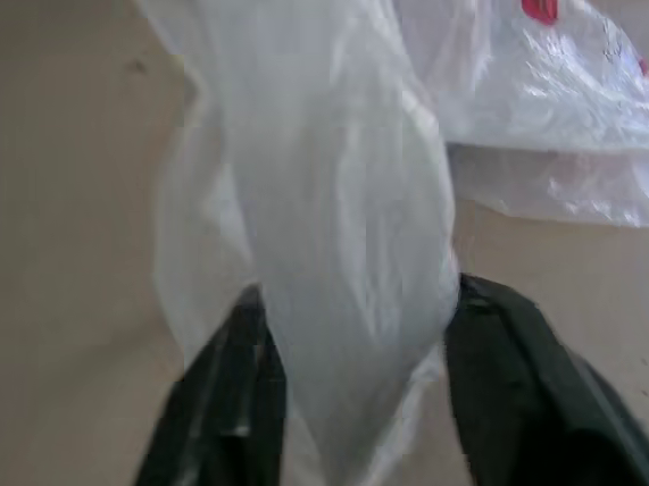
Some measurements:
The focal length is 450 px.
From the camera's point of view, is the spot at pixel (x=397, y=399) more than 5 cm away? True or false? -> true
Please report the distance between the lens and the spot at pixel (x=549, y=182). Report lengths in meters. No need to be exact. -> 0.21 m
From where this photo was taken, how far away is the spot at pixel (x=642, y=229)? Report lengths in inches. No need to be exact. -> 8 in
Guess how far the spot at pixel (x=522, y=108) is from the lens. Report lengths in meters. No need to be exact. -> 0.18 m
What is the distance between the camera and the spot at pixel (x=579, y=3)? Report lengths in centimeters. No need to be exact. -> 20 cm
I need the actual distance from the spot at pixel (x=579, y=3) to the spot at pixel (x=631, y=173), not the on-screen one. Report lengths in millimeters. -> 83 mm
